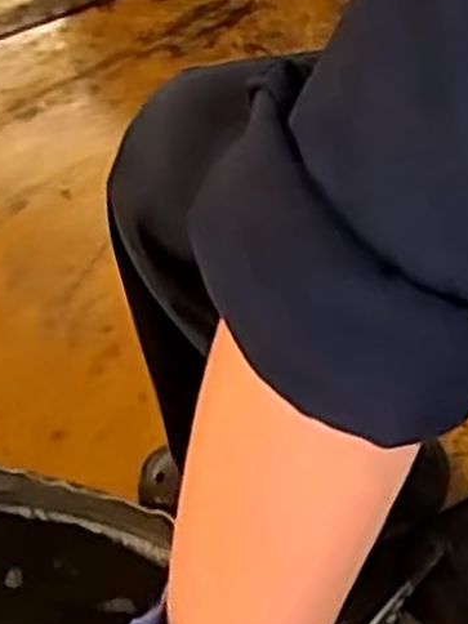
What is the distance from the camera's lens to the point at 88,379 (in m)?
1.008

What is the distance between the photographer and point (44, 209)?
1165 millimetres

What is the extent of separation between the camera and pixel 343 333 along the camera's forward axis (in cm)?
26.6

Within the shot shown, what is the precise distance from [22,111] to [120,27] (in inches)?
8.01

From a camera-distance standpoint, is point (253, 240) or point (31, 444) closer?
point (253, 240)

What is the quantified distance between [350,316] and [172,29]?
1.172 metres

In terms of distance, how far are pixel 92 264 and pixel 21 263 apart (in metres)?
0.081

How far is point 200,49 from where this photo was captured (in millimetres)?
1335

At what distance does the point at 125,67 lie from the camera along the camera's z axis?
4.302ft

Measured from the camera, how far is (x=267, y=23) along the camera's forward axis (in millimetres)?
1351

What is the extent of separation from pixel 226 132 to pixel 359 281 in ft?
0.689

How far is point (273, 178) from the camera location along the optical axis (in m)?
0.262

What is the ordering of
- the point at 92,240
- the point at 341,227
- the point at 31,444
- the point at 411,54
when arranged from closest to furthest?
the point at 411,54, the point at 341,227, the point at 31,444, the point at 92,240

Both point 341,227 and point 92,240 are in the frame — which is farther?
point 92,240

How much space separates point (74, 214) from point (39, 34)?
0.394 m

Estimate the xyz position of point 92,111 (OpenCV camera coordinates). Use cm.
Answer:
(-18.5, -26.5, 126.1)

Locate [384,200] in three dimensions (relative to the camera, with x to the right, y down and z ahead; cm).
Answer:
(3.9, -2.9, 24.5)

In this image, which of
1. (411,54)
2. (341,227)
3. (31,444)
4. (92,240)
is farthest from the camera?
(92,240)

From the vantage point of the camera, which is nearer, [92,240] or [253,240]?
[253,240]

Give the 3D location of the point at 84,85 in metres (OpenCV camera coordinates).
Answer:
(-0.201, -0.307, 1.294)

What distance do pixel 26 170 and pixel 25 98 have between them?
123 mm

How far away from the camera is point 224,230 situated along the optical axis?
273mm

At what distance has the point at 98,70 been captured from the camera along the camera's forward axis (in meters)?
1.322
